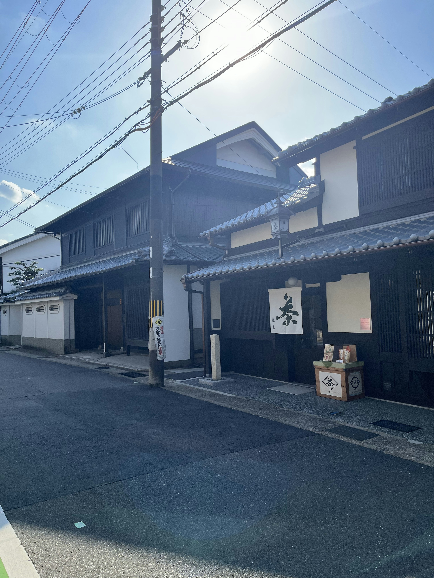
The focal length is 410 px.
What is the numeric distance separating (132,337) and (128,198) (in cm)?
589

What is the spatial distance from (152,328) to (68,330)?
420 inches

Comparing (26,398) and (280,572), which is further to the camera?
(26,398)

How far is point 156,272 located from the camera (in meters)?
10.5

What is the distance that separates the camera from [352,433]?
634 centimetres

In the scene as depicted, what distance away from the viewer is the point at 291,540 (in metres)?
3.43

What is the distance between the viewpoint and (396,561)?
314 centimetres

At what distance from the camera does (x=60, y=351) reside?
19750mm

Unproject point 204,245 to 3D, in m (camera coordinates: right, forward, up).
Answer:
(-0.49, 15.97, 1.68)

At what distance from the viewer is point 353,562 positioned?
313 cm

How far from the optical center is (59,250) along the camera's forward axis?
29594 mm

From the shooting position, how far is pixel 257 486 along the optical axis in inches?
177

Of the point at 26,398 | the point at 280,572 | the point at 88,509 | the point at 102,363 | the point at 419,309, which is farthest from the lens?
the point at 102,363

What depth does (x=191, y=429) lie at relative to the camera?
6812 mm

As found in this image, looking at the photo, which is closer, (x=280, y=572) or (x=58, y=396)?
(x=280, y=572)

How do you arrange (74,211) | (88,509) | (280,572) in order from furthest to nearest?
(74,211), (88,509), (280,572)

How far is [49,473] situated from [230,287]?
7.93 meters

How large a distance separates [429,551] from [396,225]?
577 cm

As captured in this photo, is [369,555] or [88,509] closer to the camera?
[369,555]

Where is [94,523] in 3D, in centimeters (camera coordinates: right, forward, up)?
(-110, 371, -211)

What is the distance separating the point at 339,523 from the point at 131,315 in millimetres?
13742

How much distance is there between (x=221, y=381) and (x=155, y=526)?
733 cm

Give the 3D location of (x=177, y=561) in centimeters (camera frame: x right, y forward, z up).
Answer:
(-30, 316, -209)
